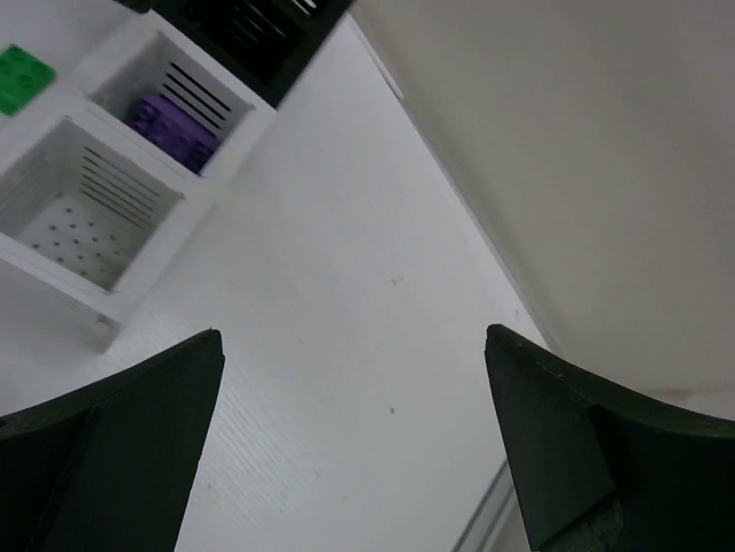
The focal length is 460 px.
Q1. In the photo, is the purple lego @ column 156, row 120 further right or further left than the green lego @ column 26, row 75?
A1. right

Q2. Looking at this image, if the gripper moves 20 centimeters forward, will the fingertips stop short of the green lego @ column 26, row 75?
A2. yes

